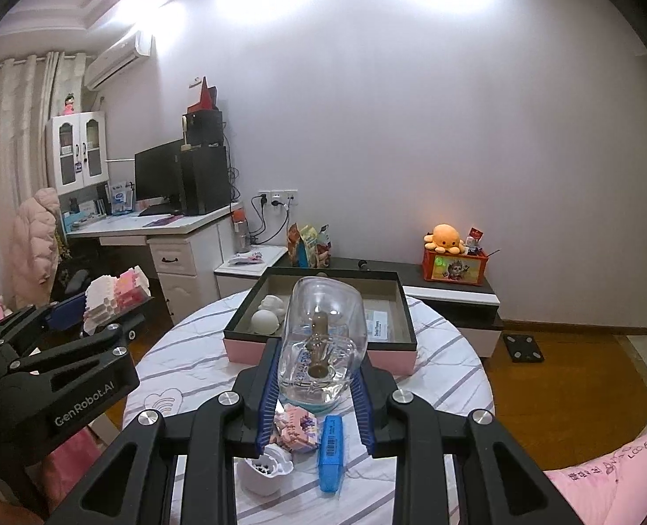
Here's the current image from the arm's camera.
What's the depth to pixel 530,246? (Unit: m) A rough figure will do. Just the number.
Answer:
1.3
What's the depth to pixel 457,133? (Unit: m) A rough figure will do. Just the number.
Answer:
1.2
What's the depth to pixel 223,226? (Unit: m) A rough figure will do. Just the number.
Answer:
1.4
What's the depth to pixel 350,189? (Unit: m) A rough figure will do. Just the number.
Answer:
1.4
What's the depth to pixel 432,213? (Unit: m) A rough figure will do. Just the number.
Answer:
1.4
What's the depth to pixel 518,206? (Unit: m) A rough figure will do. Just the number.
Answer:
1.2
